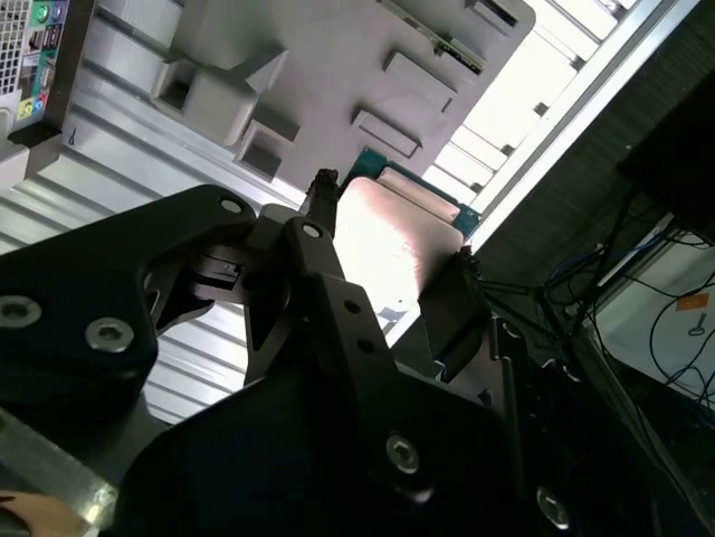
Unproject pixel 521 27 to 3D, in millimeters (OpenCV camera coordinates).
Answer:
(117, -169, 311)

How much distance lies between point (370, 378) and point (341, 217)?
0.246 ft

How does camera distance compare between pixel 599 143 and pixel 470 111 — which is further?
pixel 599 143

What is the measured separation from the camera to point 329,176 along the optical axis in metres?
0.143

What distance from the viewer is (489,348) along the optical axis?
110 mm

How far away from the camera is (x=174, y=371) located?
1.697ft

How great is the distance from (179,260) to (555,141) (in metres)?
0.354

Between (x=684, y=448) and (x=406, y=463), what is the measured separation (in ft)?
7.191

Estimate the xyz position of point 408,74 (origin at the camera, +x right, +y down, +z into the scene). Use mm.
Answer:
(39, -140, 322)

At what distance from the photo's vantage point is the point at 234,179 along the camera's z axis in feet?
1.279

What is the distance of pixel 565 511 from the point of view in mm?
67

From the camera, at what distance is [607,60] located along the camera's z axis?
32.9 centimetres

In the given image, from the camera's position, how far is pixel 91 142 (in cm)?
37.2

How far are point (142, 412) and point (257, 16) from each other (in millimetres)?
321

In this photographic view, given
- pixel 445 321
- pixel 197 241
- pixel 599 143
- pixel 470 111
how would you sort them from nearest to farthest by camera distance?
1. pixel 197 241
2. pixel 445 321
3. pixel 470 111
4. pixel 599 143

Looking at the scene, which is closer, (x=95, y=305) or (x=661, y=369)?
(x=95, y=305)

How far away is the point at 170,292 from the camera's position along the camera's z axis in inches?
3.89

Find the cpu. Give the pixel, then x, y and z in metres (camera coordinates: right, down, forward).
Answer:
[392, 223], at (0.012, -0.014, 0.139)
